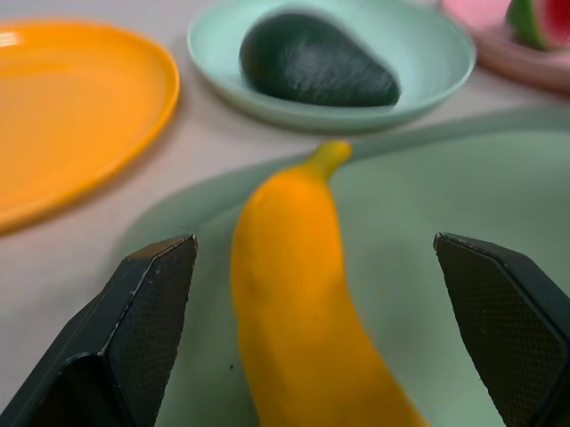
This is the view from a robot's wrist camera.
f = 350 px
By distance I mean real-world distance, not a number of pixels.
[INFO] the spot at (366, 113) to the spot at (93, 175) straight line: 14.5 centimetres
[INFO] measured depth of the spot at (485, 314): 7.7 centimetres
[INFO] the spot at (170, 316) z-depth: 8.1 centimetres
